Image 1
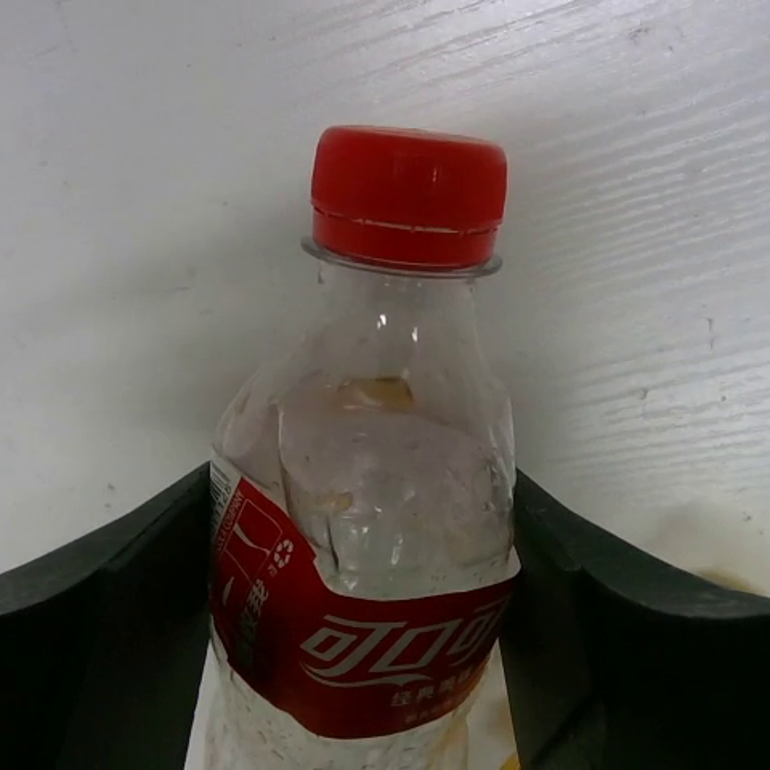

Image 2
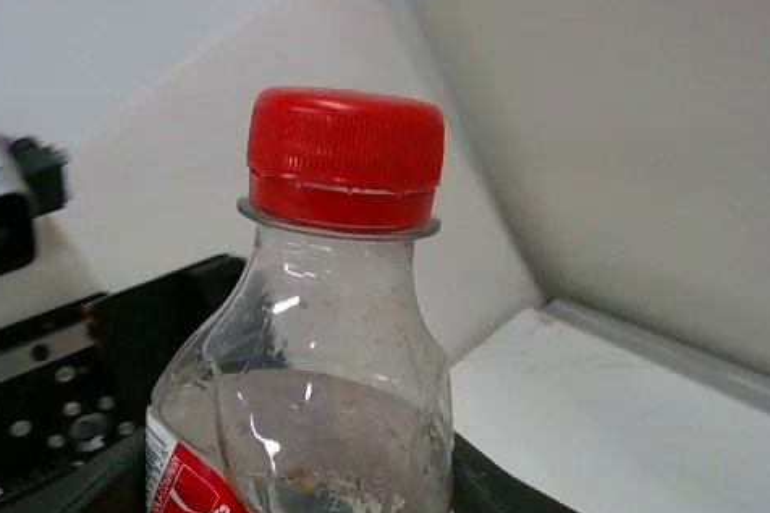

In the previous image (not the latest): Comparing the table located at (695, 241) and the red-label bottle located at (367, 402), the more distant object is the table.
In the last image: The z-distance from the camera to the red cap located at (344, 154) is 3.6 in.
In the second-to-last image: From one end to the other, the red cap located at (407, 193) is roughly 1.2 in.
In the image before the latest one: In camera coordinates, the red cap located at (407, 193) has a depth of 3.7 in.
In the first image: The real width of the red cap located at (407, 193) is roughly 0.8 in.
